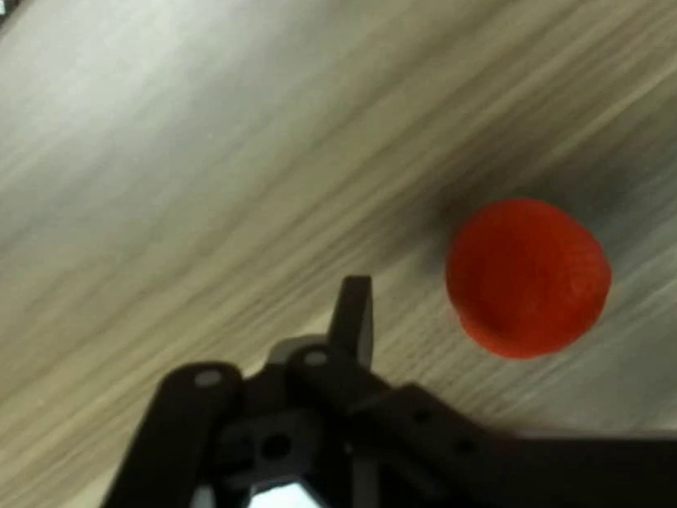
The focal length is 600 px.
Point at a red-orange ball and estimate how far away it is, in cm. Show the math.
Pixel: (528, 279)
Edge pixels: (493, 203), (561, 350)
Size in the image = sqrt((561 - 493)^2 + (350 - 203)^2) = 162 px
Real size ≈ 4.4 cm
Depth = focal length * real size / size in the image = 600 * 4.4 / 162 = 16.3 cm
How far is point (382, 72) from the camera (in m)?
0.17
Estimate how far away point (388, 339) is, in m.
0.21
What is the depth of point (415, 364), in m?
0.21
